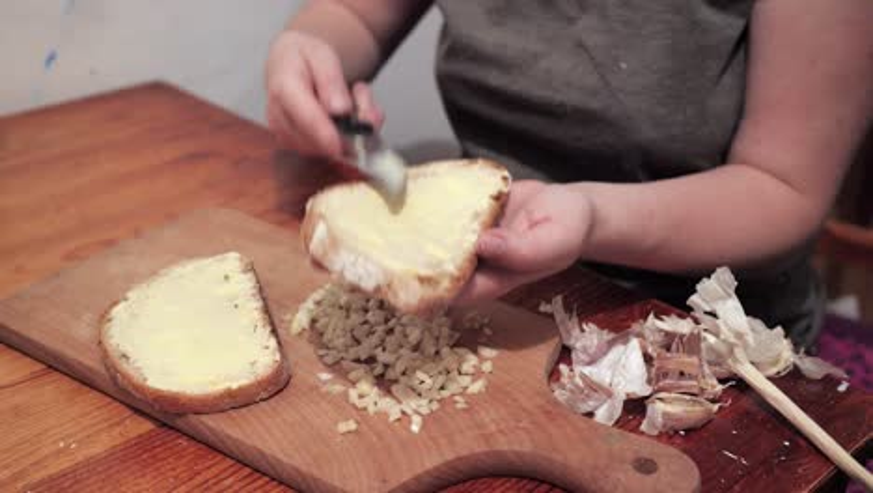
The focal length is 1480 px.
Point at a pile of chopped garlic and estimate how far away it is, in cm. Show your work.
Pixel: (394, 353)
Opposite edges: (295, 316), (485, 387)
Apparent span = sqrt((485 - 295)^2 + (387 - 316)^2) = 203 px
Actual span: about 12.5 cm
Depth = focal length * actual span / apparent span = 1480 * 12.5 / 203 = 91.1 cm
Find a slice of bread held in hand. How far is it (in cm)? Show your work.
Pixel: (409, 232)
Opposite edges: (314, 258), (504, 202)
Apparent span = sqrt((504 - 314)^2 + (258 - 202)^2) = 198 px
Actual span: about 12.2 cm
Depth = focal length * actual span / apparent span = 1480 * 12.2 / 198 = 91.2 cm
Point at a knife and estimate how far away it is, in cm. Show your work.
Pixel: (374, 157)
Opposite edges: (342, 116), (403, 198)
Apparent span = sqrt((403 - 342)^2 + (198 - 116)^2) = 102 px
Actual span: about 6.8 cm
Depth = focal length * actual span / apparent span = 1480 * 6.8 / 102 = 98.7 cm
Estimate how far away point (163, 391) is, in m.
0.859
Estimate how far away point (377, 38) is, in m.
1.253
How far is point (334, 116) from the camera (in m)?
1.032
